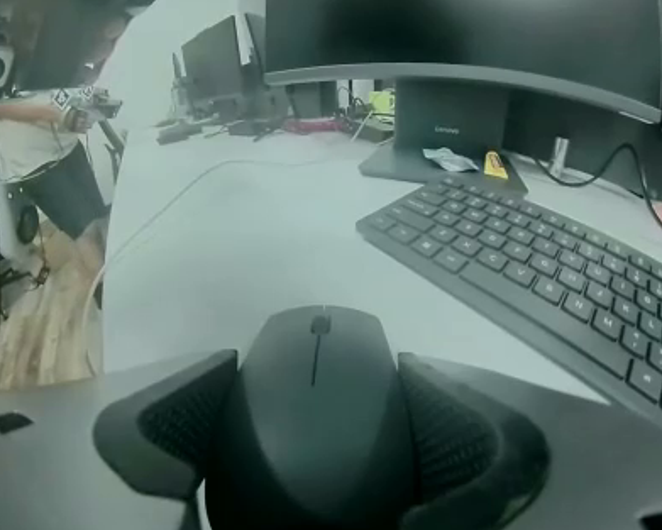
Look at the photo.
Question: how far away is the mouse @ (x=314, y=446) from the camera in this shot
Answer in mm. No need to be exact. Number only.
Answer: 68

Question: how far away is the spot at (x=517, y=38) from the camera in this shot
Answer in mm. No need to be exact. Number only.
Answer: 182

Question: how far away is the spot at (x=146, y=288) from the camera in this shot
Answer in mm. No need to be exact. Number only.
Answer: 160

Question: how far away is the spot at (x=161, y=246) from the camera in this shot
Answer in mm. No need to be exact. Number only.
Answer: 202

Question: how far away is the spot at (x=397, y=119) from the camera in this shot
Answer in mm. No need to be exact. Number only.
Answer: 368

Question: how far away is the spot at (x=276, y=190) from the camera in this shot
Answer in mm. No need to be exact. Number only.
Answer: 290

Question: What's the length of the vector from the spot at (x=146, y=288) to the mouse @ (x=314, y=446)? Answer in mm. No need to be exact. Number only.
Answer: 161

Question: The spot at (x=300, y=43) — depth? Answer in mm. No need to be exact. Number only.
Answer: 277

